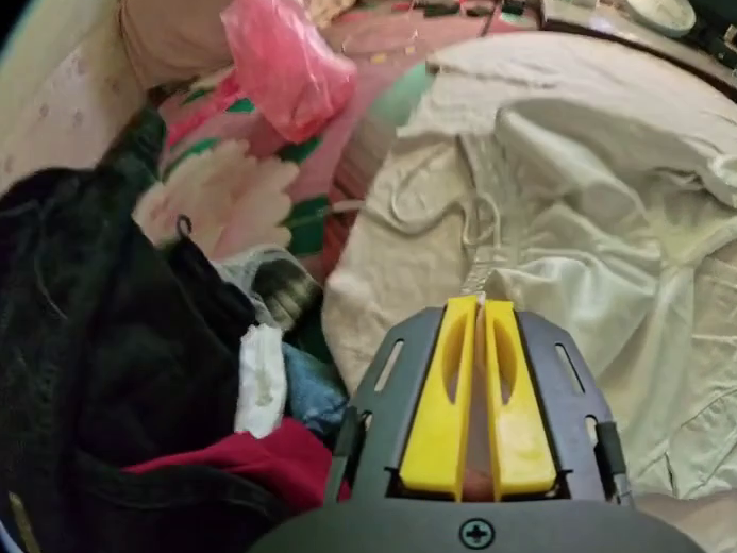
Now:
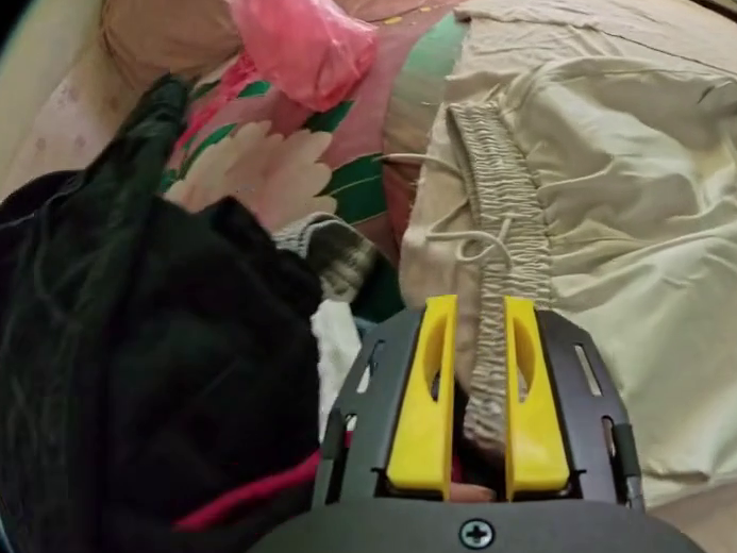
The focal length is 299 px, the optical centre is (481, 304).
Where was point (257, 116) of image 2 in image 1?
[238, 134]
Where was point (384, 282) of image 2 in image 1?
[313, 318]
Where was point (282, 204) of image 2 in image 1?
[246, 228]
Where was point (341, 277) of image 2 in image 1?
[282, 306]
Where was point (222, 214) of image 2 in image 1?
[177, 251]
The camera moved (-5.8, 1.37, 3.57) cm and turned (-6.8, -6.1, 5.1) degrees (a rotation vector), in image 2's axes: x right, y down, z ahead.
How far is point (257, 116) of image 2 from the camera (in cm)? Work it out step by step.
In image 1: (238, 134)
Lens distortion: too large to triangulate
Estimated depth ≈ 53.4 cm
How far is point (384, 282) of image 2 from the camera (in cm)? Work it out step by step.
In image 1: (313, 318)
Lens distortion: too large to triangulate
Estimated depth ≈ 34.7 cm
